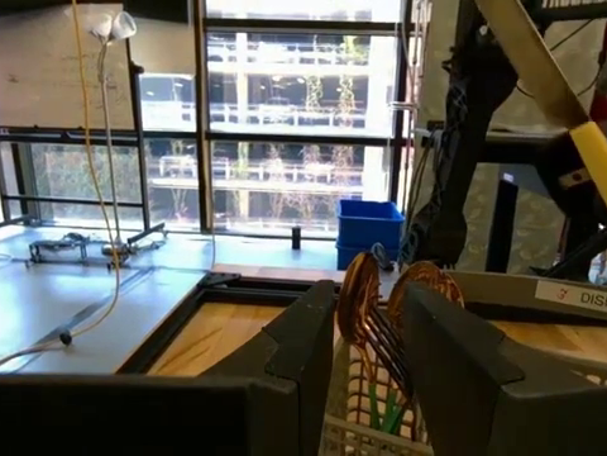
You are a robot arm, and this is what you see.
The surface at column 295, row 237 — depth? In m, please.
Approximately 3.36 m
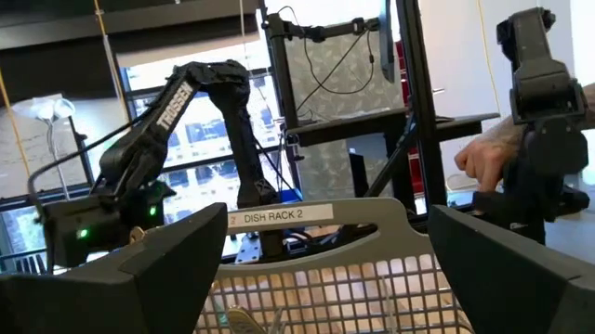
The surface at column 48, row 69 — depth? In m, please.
Approximately 2.81 m
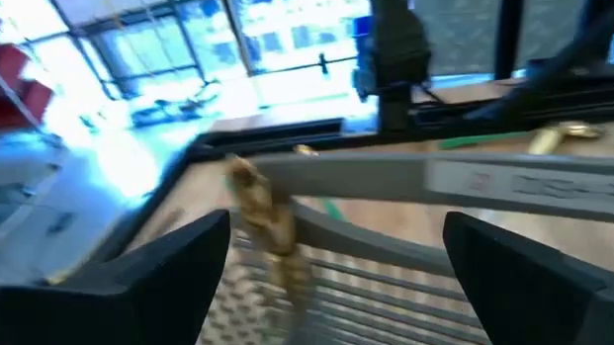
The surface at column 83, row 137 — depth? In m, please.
Approximately 3.26 m
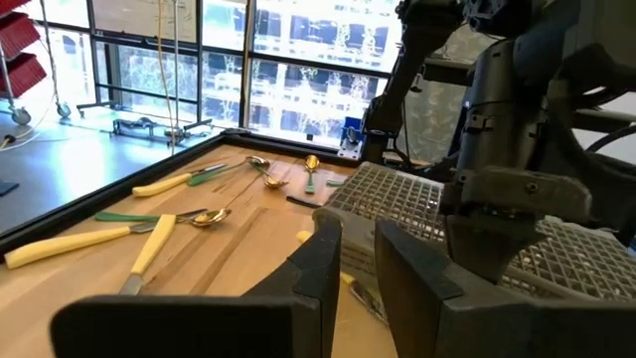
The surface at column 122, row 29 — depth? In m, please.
Approximately 3.35 m
